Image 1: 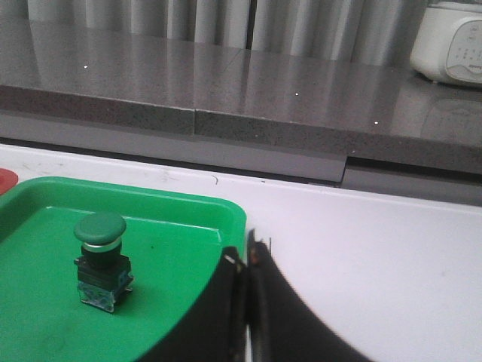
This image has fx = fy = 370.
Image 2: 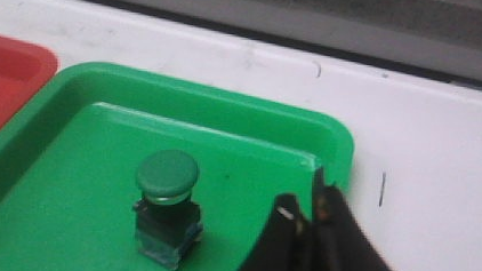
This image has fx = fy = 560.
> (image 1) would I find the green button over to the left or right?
left
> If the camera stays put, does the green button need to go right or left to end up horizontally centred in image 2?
right
